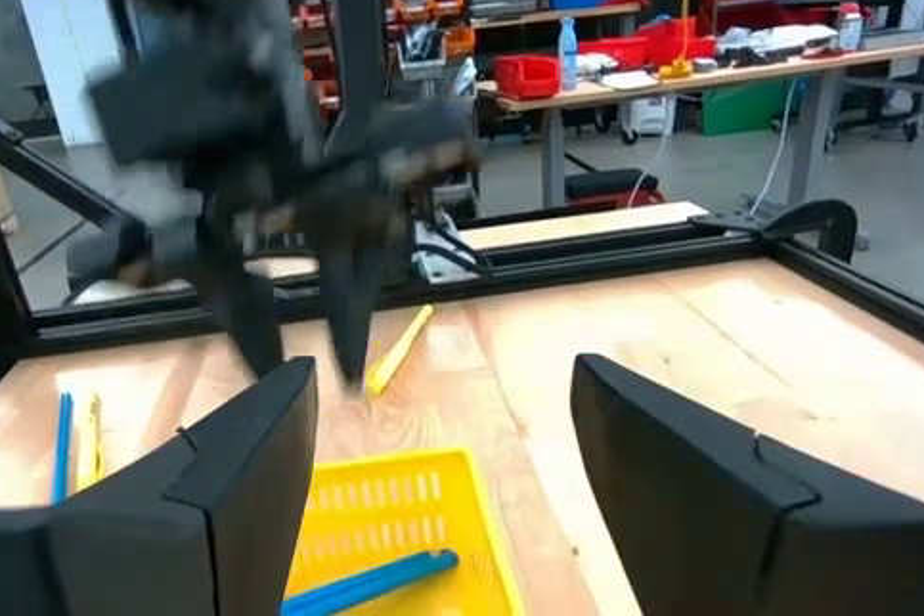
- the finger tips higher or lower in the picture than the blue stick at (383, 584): Higher.
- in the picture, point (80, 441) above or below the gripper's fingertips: Below.
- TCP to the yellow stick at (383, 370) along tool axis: 326 millimeters.
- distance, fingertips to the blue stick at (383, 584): 208 millimeters.
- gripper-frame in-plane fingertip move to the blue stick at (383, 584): Left 11 millimeters and down 173 millimeters.
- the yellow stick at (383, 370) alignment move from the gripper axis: Left 11 millimeters and down 182 millimeters.
